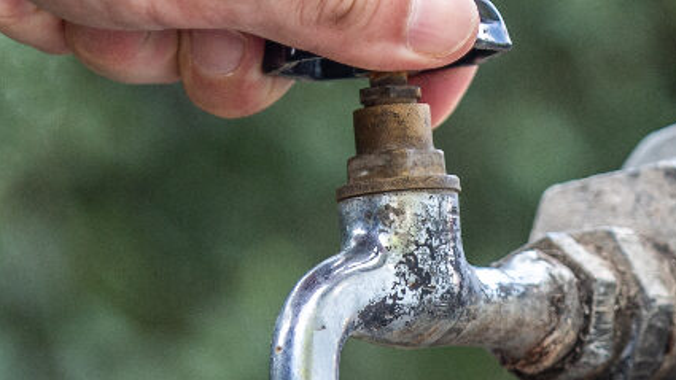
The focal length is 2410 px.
### distance from camera to the faucet handle @ (344, 70)?
57.8 centimeters

### How long is the faucet handle @ (344, 70)?
6.0 centimeters

